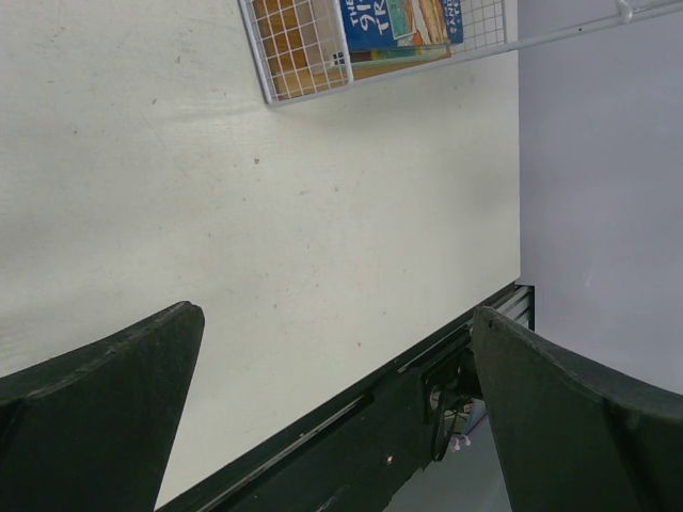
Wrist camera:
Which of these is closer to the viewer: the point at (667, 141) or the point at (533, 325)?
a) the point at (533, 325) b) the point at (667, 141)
b) the point at (667, 141)

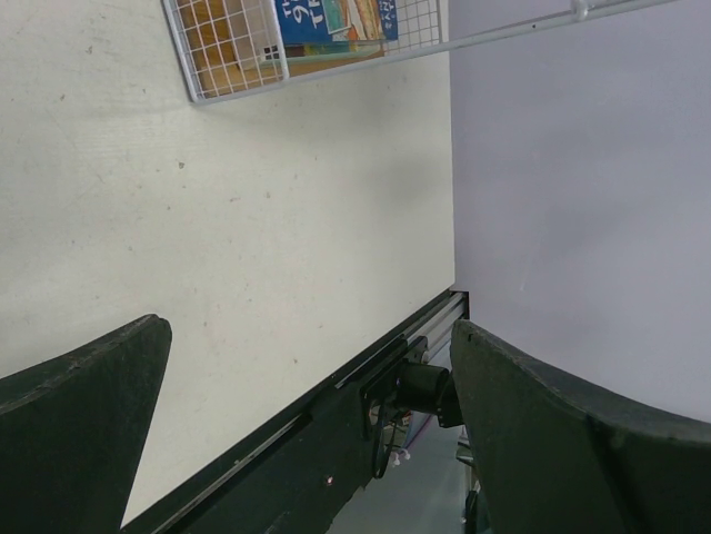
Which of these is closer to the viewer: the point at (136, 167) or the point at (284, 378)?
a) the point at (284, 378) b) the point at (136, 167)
b) the point at (136, 167)

